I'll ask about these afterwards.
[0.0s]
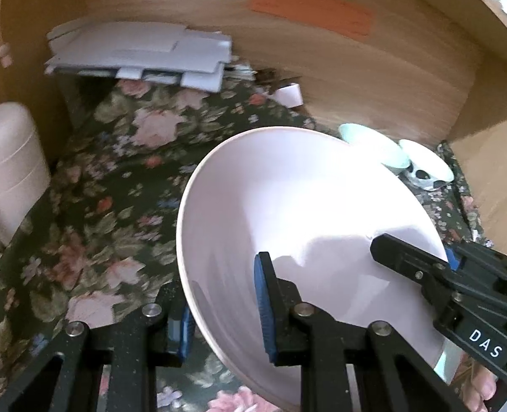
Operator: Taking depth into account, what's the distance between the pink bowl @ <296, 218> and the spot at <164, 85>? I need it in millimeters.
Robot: 210
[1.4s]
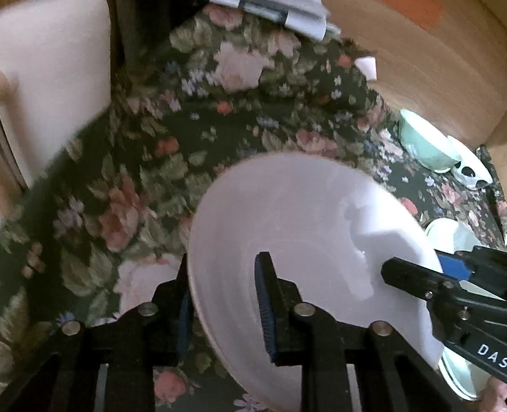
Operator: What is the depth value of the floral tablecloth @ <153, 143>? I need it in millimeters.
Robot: 216
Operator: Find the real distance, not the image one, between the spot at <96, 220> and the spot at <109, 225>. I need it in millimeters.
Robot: 15
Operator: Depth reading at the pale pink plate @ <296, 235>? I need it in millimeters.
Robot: 156
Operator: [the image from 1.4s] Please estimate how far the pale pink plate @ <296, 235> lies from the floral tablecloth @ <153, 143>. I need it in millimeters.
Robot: 150
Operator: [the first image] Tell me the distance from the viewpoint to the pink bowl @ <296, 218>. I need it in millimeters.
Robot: 159
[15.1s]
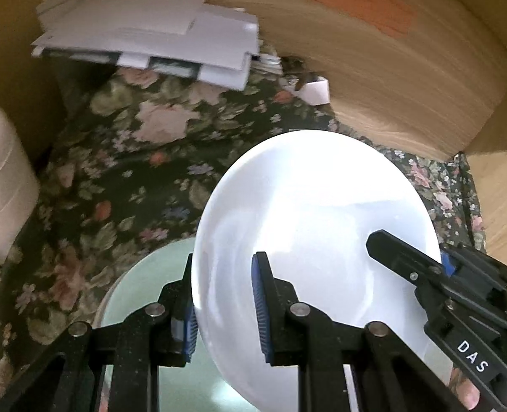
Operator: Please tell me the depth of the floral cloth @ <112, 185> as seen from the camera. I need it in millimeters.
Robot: 242
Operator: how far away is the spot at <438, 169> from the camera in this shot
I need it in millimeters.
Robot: 489
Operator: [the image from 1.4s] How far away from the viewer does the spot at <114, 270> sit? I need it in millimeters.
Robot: 146
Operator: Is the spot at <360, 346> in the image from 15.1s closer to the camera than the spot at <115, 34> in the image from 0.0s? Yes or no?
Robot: Yes.
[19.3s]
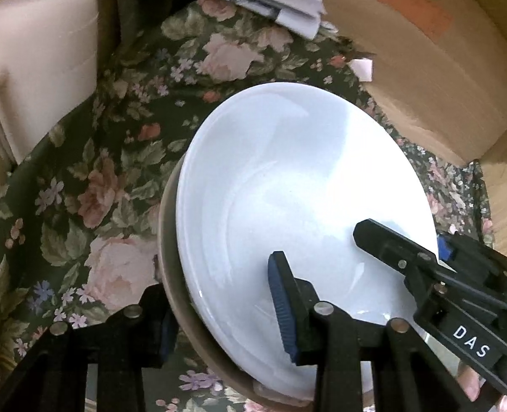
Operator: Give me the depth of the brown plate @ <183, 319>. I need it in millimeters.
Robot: 73
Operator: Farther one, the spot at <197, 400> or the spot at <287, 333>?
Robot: spot at <197, 400>
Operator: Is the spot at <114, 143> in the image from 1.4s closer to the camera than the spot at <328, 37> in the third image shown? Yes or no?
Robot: Yes.
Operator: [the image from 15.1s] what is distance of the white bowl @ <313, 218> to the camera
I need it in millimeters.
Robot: 152
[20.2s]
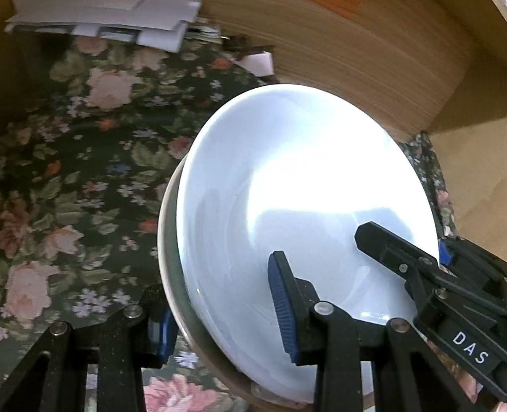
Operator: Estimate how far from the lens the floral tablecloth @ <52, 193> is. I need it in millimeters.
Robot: 192
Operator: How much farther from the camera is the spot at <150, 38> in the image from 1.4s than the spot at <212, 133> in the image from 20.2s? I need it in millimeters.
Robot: 172
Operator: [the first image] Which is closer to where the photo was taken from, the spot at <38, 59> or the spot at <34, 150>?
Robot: spot at <34, 150>
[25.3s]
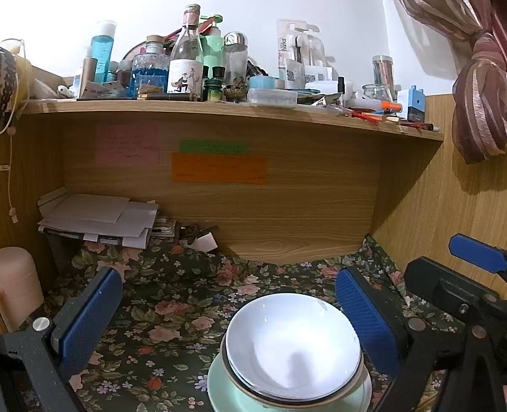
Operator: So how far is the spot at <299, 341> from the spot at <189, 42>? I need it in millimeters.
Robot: 439
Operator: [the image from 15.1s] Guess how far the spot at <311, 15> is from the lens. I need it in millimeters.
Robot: 277
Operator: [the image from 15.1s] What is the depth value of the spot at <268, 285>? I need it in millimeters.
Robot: 93
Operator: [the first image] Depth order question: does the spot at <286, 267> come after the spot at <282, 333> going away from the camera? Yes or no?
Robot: Yes.
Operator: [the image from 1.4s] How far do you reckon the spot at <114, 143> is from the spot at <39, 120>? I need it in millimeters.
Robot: 67
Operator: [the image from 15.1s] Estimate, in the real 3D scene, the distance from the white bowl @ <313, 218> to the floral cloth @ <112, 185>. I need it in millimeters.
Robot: 207
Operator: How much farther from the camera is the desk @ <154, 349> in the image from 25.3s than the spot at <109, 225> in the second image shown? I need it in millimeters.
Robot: 147
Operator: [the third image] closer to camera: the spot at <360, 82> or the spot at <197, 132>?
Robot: spot at <197, 132>
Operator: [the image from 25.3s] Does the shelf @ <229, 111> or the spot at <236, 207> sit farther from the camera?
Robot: spot at <236, 207>
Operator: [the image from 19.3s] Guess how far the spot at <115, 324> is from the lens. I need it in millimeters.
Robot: 66
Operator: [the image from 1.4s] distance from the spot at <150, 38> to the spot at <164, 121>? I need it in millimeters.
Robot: 144
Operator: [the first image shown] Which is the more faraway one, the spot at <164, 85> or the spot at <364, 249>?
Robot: spot at <164, 85>
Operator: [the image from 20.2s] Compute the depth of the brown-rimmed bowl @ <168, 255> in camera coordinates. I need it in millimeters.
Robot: 78
